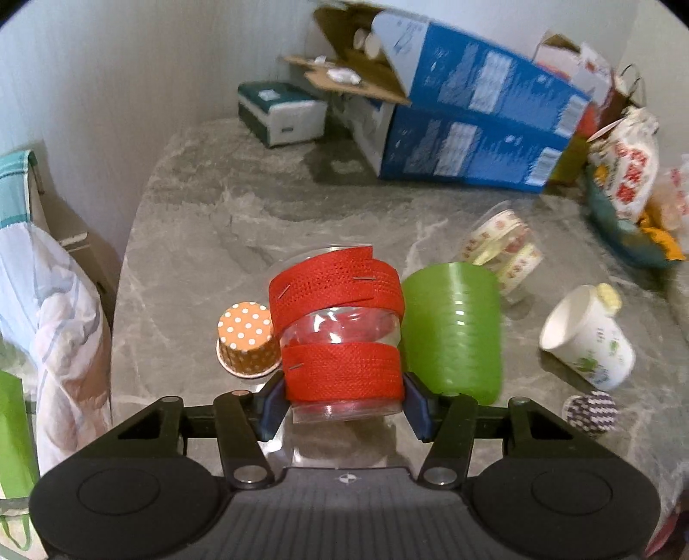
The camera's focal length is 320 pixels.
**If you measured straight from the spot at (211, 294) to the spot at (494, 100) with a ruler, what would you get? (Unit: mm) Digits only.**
367

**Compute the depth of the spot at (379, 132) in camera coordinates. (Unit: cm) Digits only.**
33.3

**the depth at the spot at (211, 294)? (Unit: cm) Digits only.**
23.8

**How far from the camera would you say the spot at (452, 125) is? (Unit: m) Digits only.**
0.316

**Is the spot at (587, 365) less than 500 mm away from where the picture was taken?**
Yes.

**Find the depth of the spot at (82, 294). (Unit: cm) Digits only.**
42.6

